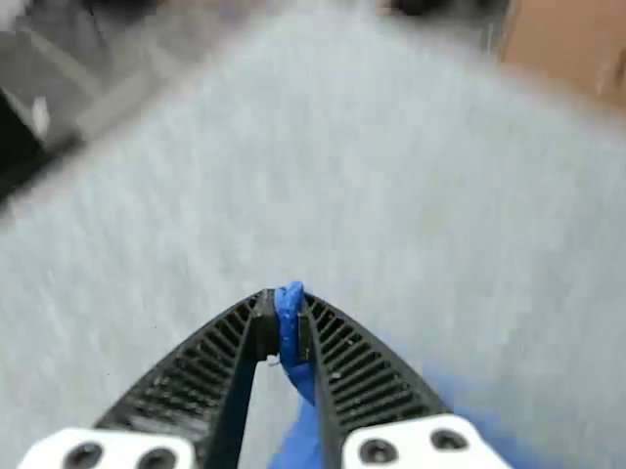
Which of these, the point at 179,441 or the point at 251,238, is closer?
the point at 179,441

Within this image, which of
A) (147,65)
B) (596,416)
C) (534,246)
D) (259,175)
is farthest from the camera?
(147,65)

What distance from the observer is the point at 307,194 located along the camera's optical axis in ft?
1.275

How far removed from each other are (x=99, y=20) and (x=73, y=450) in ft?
6.889

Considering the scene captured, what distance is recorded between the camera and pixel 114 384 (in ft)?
1.071

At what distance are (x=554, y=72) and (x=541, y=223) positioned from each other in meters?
0.703

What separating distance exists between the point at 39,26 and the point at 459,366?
2.168m

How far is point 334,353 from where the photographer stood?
101 mm

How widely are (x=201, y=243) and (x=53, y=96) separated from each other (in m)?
1.525

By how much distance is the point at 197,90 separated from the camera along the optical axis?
0.481m

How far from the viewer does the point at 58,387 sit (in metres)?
0.329

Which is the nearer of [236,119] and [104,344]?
[104,344]

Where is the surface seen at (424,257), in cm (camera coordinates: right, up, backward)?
(9.5, -2.1, -34.2)

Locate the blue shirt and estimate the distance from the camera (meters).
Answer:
[290,322], 0.123 meters

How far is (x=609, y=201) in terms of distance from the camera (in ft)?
1.140

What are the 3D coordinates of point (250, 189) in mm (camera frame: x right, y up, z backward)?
(-45, 37, -401)

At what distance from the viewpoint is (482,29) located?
4.219 ft

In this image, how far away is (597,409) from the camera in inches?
10.88
